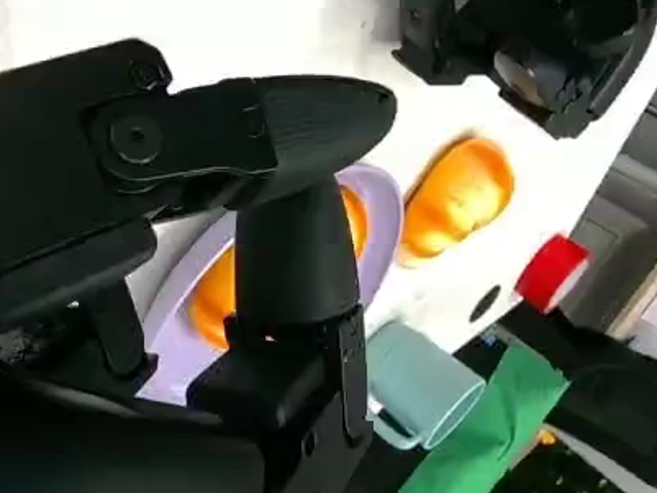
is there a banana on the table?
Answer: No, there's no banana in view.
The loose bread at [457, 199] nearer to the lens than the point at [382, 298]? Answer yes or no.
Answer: yes
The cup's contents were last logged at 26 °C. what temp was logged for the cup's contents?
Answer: It was logged at 26 °C.
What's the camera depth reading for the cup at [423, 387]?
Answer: ~21.7 inches
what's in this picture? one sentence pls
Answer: A black robot gripper reaches over a light purple dish with orange items in it, with another orange bread-like item, a cup, a red roll and a green cloth nearby.
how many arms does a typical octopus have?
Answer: A typical octopus has eight arms.
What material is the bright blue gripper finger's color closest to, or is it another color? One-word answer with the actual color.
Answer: Black.
